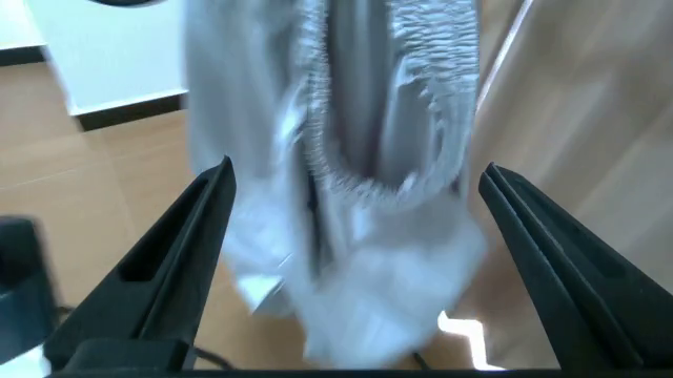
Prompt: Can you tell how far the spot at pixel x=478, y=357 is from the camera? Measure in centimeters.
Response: It's about 98 cm away.

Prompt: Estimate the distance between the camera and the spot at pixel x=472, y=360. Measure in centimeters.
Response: The camera is 96 cm from the spot at pixel x=472, y=360.

